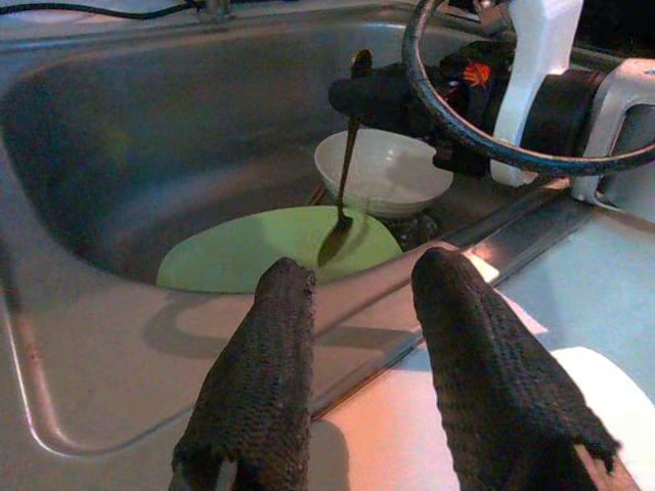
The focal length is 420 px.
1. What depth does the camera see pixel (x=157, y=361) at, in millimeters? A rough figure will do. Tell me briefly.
I'd say 128 mm.
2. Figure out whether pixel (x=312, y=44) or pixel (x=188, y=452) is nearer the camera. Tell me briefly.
The nearer one is pixel (x=188, y=452).
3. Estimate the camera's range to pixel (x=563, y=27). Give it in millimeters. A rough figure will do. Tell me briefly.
I'd say 156 mm.
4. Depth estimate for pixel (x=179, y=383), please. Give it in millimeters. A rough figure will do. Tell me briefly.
The depth is 123 mm.
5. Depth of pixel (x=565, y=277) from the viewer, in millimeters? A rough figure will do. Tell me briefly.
Roughly 178 mm.
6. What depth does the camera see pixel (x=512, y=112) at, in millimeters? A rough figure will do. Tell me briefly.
I'd say 173 mm.
